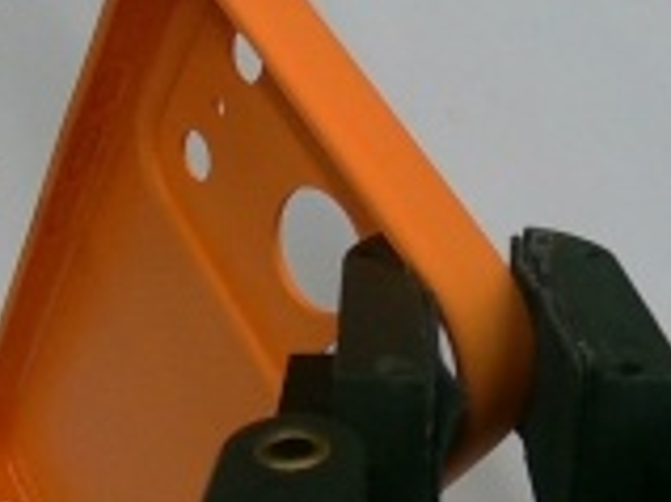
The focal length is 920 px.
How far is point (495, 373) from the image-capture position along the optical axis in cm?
8.3

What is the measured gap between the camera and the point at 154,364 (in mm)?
141

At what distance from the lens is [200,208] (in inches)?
4.63

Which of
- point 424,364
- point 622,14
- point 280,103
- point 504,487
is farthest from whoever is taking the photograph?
point 622,14

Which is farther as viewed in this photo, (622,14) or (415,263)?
(622,14)

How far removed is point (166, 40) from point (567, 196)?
23.7 cm

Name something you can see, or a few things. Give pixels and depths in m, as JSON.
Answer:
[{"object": "case", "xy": [137, 318], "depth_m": 0.140}]

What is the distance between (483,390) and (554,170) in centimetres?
25.3

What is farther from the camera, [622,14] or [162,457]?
[622,14]

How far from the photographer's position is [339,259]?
0.951 feet

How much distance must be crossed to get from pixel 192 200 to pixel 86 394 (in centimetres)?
6.3

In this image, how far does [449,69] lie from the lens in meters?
0.336

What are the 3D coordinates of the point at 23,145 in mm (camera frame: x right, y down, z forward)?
(-95, -32, 287)

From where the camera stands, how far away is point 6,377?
181 mm

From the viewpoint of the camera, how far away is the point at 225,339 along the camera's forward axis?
12.1cm

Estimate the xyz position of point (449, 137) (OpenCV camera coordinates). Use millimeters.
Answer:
(41, -40, 321)

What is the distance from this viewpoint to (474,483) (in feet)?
0.864
